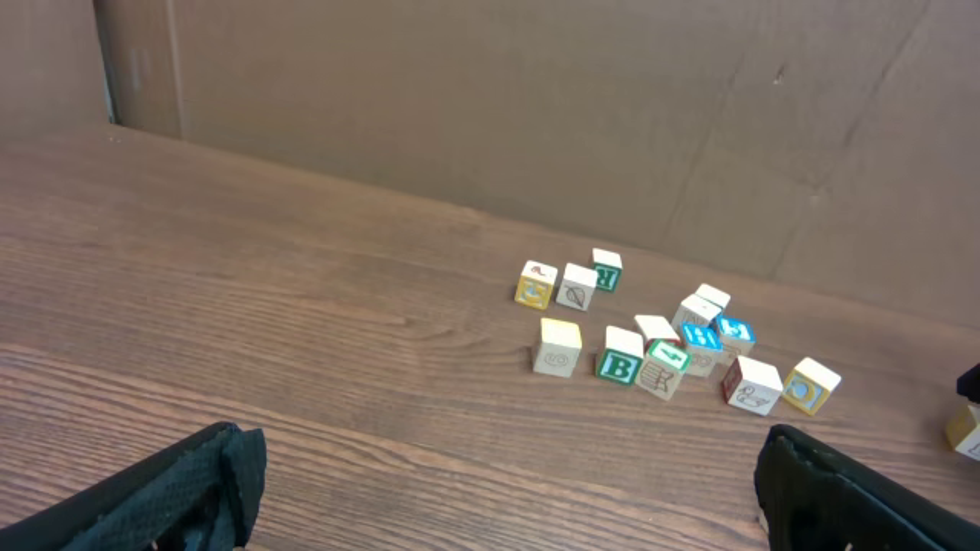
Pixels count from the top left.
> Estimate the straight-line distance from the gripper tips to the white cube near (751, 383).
350 mm in a straight line.
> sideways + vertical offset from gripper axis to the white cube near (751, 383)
Go 199 mm to the right and 168 mm down.
